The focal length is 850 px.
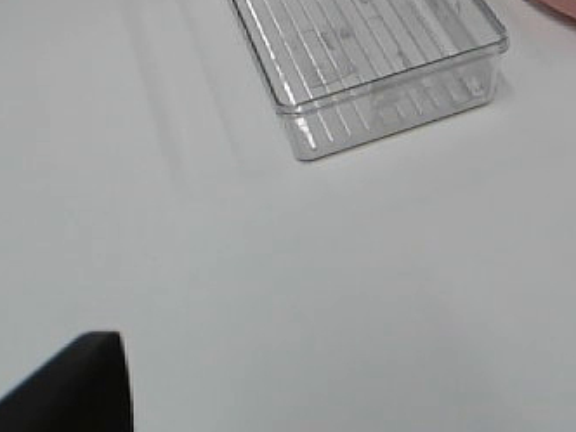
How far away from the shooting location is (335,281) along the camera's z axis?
42.8cm

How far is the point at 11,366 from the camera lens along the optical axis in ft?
1.393

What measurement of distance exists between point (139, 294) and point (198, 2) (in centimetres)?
23.0

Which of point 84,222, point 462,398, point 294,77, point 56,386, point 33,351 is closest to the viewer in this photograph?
point 56,386

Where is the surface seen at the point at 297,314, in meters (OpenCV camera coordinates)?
(0.005, 0.048, 0.420)

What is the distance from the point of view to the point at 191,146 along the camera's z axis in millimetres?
498

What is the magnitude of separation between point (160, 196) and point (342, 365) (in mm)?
147

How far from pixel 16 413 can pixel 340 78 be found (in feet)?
1.434

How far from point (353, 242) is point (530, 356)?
106 mm

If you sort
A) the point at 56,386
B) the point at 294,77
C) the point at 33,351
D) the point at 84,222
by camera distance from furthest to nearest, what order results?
the point at 294,77 → the point at 84,222 → the point at 33,351 → the point at 56,386

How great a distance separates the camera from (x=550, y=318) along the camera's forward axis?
399 mm

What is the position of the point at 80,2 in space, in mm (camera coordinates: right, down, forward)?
(-142, -147, 593)

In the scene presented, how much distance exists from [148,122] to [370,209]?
150 mm

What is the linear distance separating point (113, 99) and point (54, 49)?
0.068 metres

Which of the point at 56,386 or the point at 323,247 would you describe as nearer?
the point at 56,386

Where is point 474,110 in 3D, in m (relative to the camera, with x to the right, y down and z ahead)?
(0.108, -0.061, 0.487)

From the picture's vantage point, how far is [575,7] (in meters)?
0.505

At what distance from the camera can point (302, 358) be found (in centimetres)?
40.5

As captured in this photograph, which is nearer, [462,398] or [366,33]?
[462,398]

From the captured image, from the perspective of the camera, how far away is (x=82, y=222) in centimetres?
47.4

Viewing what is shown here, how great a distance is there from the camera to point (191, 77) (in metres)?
0.533

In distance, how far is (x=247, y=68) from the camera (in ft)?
1.748

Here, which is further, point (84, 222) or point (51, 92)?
point (51, 92)
